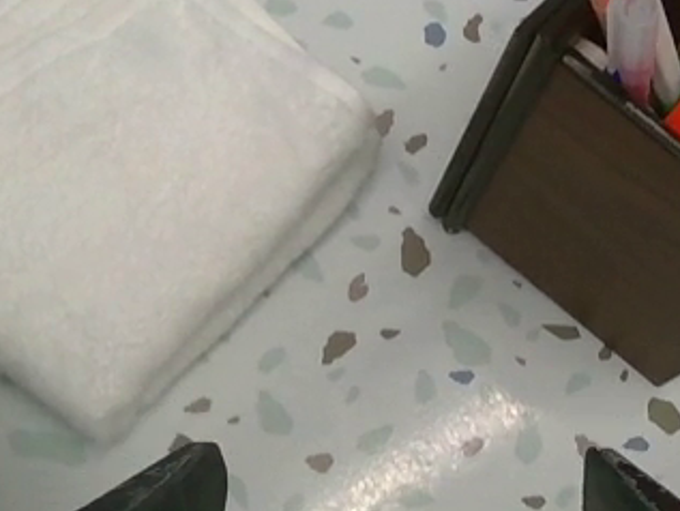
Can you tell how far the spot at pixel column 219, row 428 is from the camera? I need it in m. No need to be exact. 0.35 m
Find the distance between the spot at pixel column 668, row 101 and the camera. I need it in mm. 289 mm
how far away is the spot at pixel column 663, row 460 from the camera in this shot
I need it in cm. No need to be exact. 36 cm
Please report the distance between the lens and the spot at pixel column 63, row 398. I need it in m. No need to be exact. 0.33 m
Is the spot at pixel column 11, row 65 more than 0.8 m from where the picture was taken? no
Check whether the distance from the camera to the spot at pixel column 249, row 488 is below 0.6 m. yes
